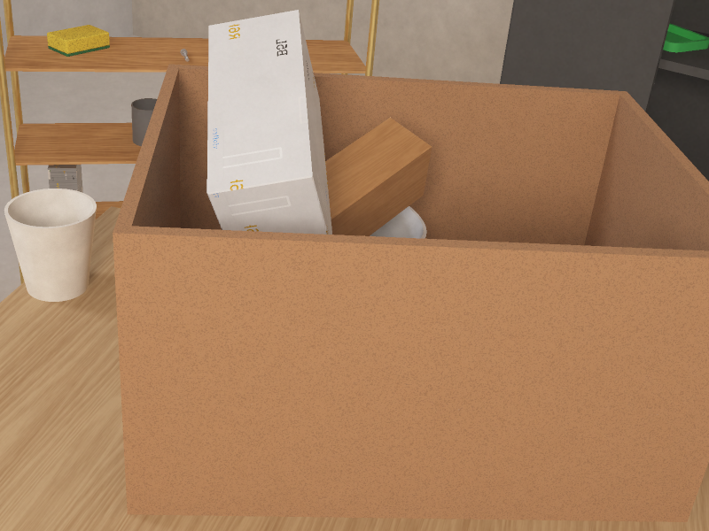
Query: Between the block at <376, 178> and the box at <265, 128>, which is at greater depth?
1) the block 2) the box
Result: 1
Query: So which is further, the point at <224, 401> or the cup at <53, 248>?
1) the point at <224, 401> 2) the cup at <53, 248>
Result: 2
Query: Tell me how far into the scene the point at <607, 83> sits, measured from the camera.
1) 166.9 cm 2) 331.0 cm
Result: 1
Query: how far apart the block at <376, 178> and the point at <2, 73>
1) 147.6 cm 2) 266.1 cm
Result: 1
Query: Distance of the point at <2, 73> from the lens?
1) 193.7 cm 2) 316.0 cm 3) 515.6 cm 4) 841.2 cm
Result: 1
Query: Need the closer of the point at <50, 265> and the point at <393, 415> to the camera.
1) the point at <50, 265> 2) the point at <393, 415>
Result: 2
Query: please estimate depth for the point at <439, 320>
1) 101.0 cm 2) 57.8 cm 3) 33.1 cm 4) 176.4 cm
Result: 2
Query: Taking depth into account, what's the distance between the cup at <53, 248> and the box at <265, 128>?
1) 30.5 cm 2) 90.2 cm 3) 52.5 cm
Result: 1
